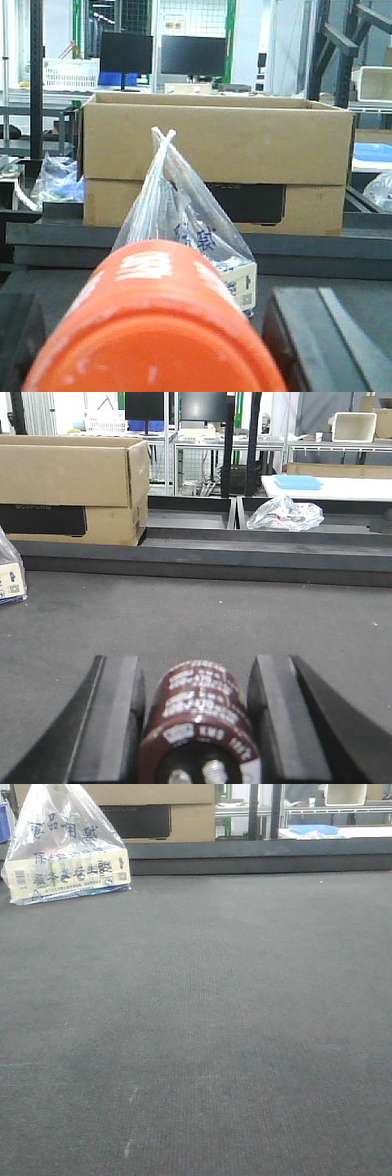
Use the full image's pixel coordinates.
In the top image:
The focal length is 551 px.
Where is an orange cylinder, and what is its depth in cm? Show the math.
Location: (156, 372)
Endpoints: (42, 351), (266, 351)
Span in pixels = 266 − 42 = 224 px
Physical span ≈ 3.4 cm
Depth = focal length × physical span / span in pixels = 551 × 3.4 / 224 = 8.4 cm
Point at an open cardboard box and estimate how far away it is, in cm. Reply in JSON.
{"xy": [214, 154], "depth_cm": 91.4}
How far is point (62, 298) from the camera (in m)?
0.842
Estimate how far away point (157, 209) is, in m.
0.730
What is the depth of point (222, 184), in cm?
93.4
